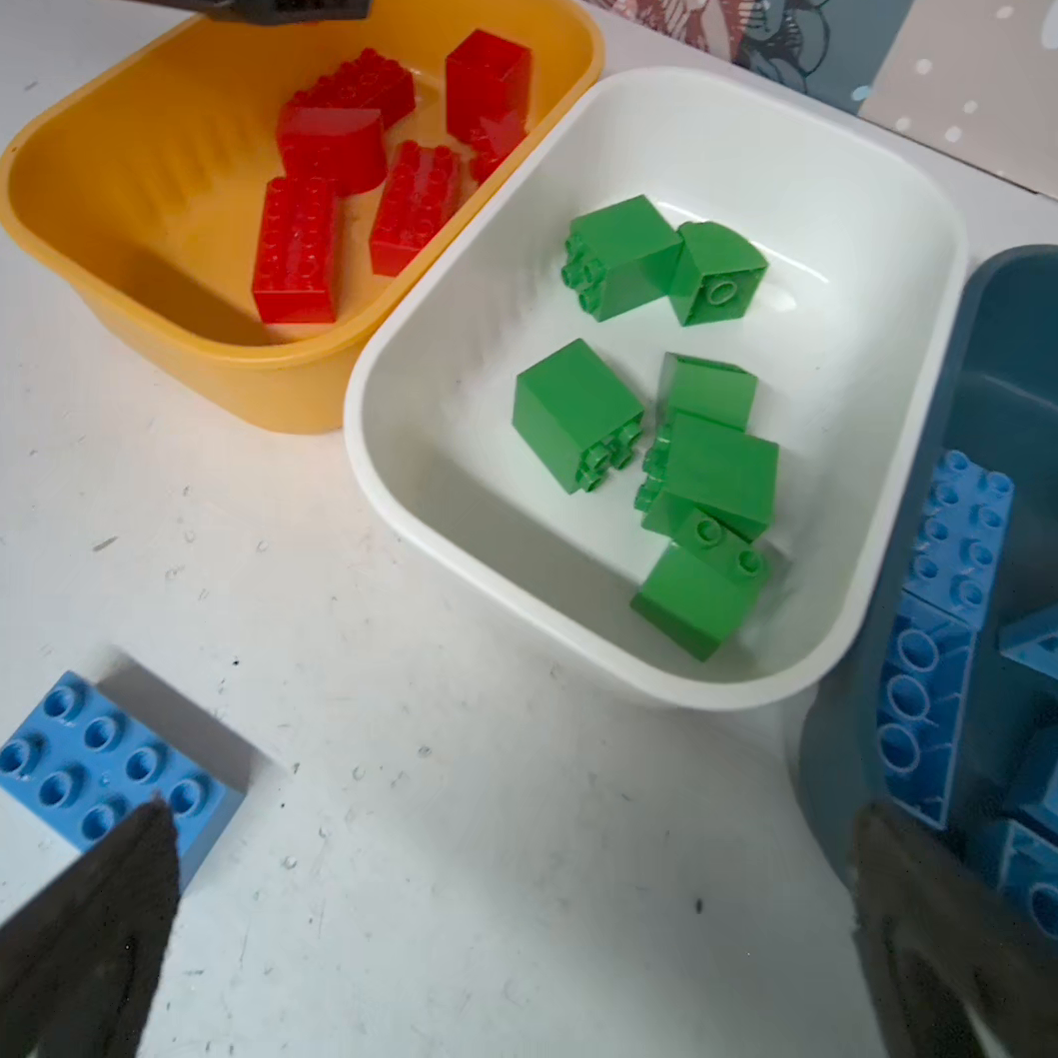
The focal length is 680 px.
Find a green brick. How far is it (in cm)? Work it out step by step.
Position in the image: (580, 415)
Endpoints: (534, 450), (622, 381)
Span in the image = sqrt((622 - 534)**2 + (450 - 381)**2) = 112 px
Physical span ~ 4.1 cm
Distance from the camera = focal length * physical span / span in the image = 680 * 4.1 / 112 = 24.9 cm
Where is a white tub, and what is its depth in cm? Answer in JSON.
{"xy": [840, 336], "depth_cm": 31.2}
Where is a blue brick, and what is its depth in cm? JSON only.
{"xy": [81, 764], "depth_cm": 19.5}
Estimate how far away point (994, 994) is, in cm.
6.6
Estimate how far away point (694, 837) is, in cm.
21.3
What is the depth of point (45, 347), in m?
0.286
